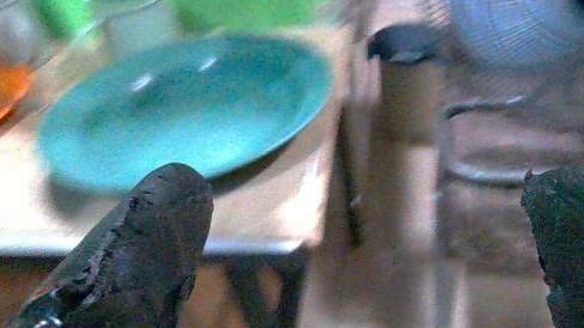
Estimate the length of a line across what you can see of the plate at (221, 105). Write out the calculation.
Physical size ≈ 22.3 cm
Opposite edges: (39, 137), (330, 86)
Size in pixels = sqrt((330 - 39)^2 + (137 - 86)^2) = 295 px
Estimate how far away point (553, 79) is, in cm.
64.8
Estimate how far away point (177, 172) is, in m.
0.088
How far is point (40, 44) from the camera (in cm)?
53.7
